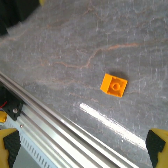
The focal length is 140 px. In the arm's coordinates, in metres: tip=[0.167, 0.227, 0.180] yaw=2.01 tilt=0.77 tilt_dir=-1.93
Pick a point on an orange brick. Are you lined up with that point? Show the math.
Orange brick: pixel (114, 84)
Spot straight below the gripper: (137, 109)
Error right in the image ≈ -0.033 m
Error up in the image ≈ 0.042 m
Image right, in the arm's axes = (cos(yaw), sin(yaw)) = (cos(2.01), sin(2.01)) = (-0.425, 0.905)
Image up, in the arm's axes = (-sin(yaw), cos(yaw)) = (-0.905, -0.425)
Move = error right × image right + error up × image up = -0.033 × (-0.425, 0.905) + 0.042 × (-0.905, -0.425) = (-0.024, -0.048) m
Goal = tip + move = (0.167, 0.227) + (-0.024, -0.048) = (0.143, 0.179) m
Distance to move = √((-0.024)² + (-0.048)²) = 0.054 m
Lined up (within 0.02 m)? 0.054 ≥ 0.02, so no
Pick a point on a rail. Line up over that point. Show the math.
Rail: pixel (49, 115)
Spot straight below the gripper: (137, 109)
Error right in the image ≈ -0.212 m
Error up in the image ≈ -0.028 m
Image right, in the arm's axes = (cos(yaw), sin(yaw)) = (cos(2.01), sin(2.01)) = (-0.425, 0.905)
Image up, in the arm's axes = (-sin(yaw), cos(yaw)) = (-0.905, -0.425)
Move = error right × image right + error up × image up = -0.212 × (-0.425, 0.905) + (-0.028) × (-0.905, -0.425) = (0.115, -0.180) m
Goal = tip + move = (0.167, 0.227) + (0.115, -0.180) = (0.282, 0.047) m
Distance to move = √(0.115² + (-0.180)²) = 0.214 m
Lined up to begin with (within 0.02 m)? 0.214 ≥ 0.02, so no
